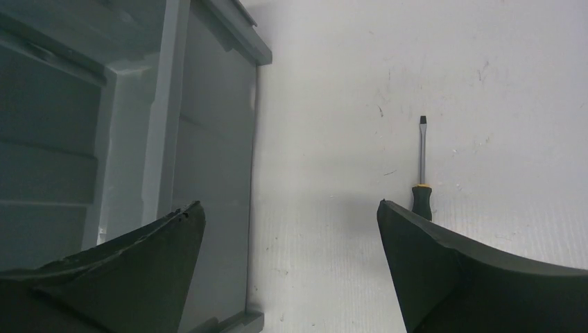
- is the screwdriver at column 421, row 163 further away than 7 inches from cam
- Yep
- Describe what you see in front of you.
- I'm looking down at a pale, scuffed surface with a hand tool lying on it, near the right side of my view. A large grey plastic bin stands on the left, and my two dark gripper fingers reach in from the bottom.
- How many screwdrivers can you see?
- There is one screwdriver.
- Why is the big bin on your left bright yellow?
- It isn't yellow; it's grey.
